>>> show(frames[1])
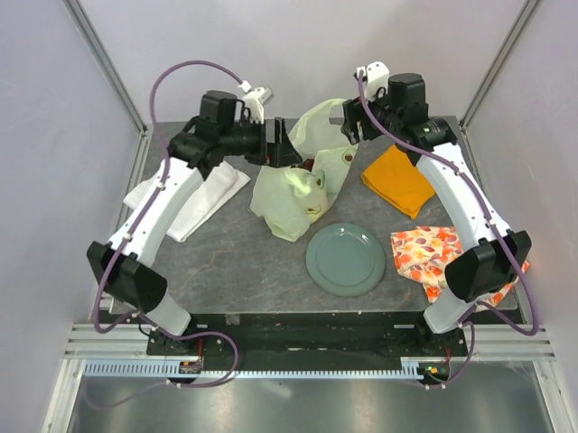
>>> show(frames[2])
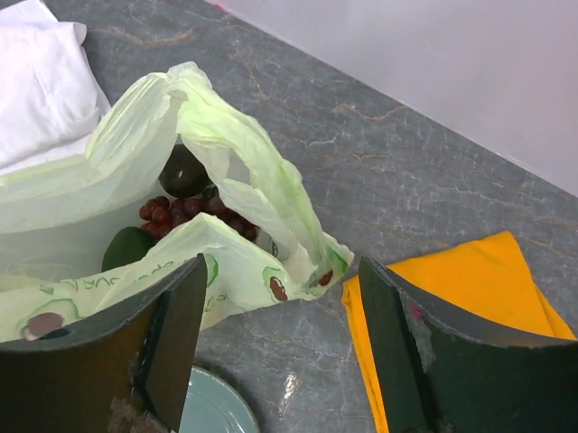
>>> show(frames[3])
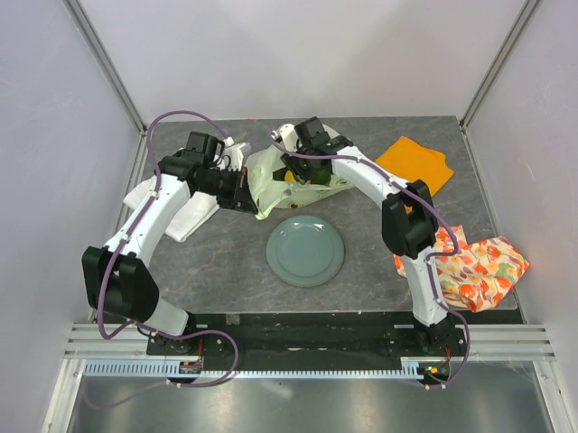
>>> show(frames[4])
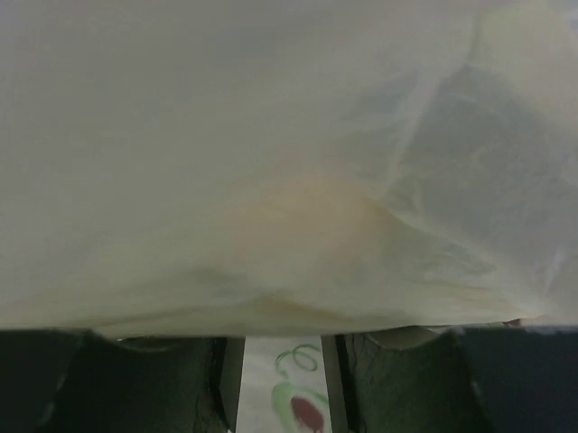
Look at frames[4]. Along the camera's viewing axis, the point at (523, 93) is twenty-two centimetres out.
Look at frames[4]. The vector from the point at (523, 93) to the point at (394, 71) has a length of eight centimetres.
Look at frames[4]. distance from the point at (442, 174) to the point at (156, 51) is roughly eighteen centimetres
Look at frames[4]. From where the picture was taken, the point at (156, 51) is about nineteen centimetres away.
